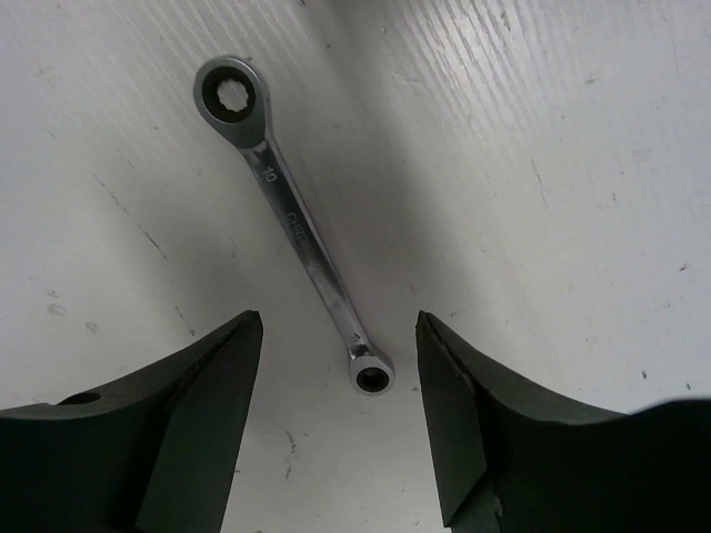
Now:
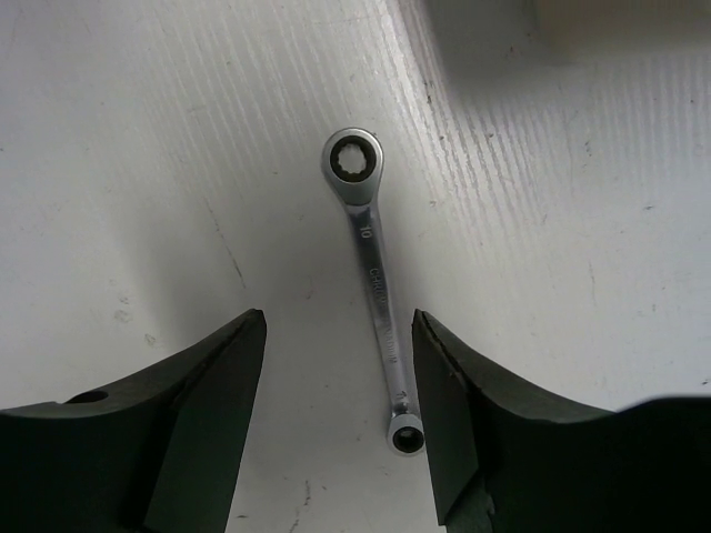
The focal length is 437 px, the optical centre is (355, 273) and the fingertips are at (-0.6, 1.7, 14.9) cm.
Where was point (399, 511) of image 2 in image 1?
[382, 445]
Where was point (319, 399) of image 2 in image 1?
[275, 354]
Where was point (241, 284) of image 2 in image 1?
[162, 256]
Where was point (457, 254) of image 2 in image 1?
[379, 180]
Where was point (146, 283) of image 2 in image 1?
[67, 273]
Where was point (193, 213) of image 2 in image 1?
[86, 190]
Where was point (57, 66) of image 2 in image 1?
out of view
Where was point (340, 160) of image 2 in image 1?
[221, 98]
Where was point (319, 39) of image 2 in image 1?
out of view
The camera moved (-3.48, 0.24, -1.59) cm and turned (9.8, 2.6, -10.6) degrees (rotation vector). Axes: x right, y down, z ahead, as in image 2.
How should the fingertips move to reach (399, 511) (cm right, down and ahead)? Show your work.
In image 1: (382, 445)
Lens distortion: small
Corrected for the turn = (382, 445) rotated by (-9.8, -2.6, 10.6) degrees = (321, 538)
Parallax in x = 321 − 399 = -78 px
Pixels from centre = 321 − 355 = -34 px
Depth = (focal length × move right − pixels from centre × move ahead) / parallax = (437 × (-3.48) − (-34) × (-1.59)) / (-78) = (-1520.76 − 54.06) / (-78) = -1574.82 / (-78) = 20.2 cm
Right of the camera ≈ 2.0 cm
Down from the camera ≈ 11.2 cm
Offset = (right, down, depth) − fingertips = (2.0, 11.2, 20.2) − (-0.6, 1.7, 14.9) = (2.6, 9.5, 5.3) cm
Between the fingers? no
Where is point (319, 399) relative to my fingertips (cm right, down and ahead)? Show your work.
In image 1: (275, 354)
Lens distortion: small
Corrected for the turn = (275, 354) rotated by (-9.8, -2.6, 10.6) degrees = (229, 416)
Parallax in x = 229 − 319 = -90 px
Pixels from centre = 229 − 355 = -126 px
Depth = (focal length × move right − pixels from centre × move ahead) / parallax = (437 × (-3.48) − (-126) × (-1.59)) / (-90) = (-1520.76 − 200.34) / (-90) = -1721.1 / (-90) = 19.1 cm
Right of the camera = (x − centre x) × depth / focal length = (319 − 355) × 19.1 / 437 = -1.6 cm
Down from the camera = (y − centre y) × depth / focal length = (399 − 273) × 19.1 / 437 = 5.5 cm
Offset = (right, down, depth) − fingertips = (-1.6, 5.5, 19.1) − (-0.6, 1.7, 14.9) = (-1.0, 3.8, 4.2) cm
Between the fingers? no
